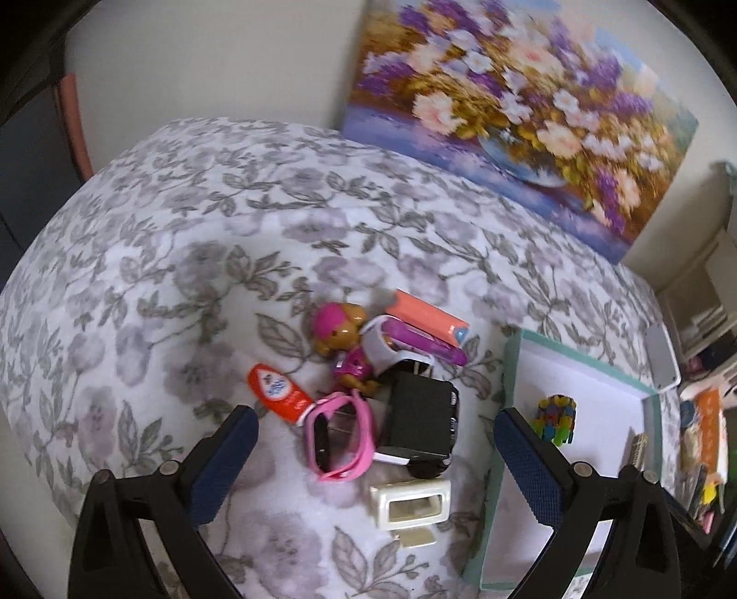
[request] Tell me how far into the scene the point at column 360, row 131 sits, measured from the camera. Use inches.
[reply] About 15.8 inches
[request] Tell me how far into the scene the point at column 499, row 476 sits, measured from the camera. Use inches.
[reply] About 6.8 inches
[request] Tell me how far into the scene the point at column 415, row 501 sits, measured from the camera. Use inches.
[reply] About 7.0 inches
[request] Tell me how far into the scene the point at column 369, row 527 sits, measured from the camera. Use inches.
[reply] About 6.5 inches
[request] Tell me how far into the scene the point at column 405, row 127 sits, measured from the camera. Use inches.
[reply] About 15.0 inches
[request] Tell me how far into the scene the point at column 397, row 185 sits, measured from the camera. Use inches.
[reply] About 14.2 inches
